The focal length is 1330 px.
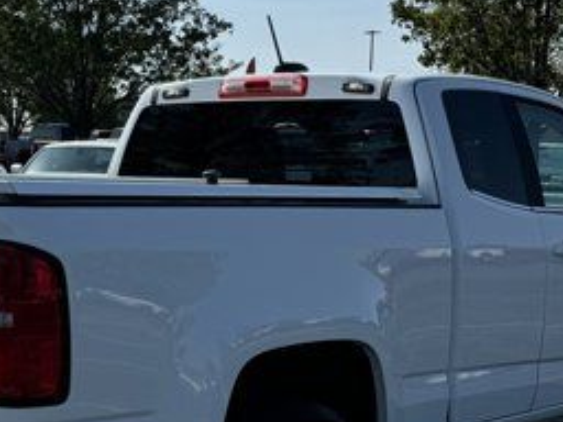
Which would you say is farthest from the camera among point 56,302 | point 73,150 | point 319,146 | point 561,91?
point 561,91

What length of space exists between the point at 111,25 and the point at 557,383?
25400 mm

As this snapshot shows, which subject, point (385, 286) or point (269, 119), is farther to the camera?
point (269, 119)

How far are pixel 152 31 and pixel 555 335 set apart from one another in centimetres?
2578

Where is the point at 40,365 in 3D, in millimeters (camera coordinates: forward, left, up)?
(3395, 624, -401)

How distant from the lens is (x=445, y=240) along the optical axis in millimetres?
4768

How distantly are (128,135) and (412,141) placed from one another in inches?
57.6

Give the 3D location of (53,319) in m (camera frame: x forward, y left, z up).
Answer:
(3.39, 0.59, -0.28)

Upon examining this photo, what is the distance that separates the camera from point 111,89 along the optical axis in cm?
3029

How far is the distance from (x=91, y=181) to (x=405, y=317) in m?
1.40

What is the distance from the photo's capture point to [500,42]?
2110cm

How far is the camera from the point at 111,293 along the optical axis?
138 inches

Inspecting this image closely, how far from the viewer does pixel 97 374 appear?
3498 mm

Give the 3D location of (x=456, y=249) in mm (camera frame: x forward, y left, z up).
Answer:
(4820, -626, -140)

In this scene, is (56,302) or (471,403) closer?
(56,302)

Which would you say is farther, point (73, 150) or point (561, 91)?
point (561, 91)

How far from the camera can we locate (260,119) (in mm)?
5476

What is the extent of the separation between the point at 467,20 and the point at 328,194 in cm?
1734

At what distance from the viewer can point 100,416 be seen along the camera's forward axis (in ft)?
11.6

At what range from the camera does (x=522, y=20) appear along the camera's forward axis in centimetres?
2086

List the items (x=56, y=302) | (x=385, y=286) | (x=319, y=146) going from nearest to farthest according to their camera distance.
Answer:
(x=56, y=302), (x=385, y=286), (x=319, y=146)

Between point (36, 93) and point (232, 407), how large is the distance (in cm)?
2708

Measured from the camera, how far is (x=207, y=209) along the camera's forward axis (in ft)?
12.6
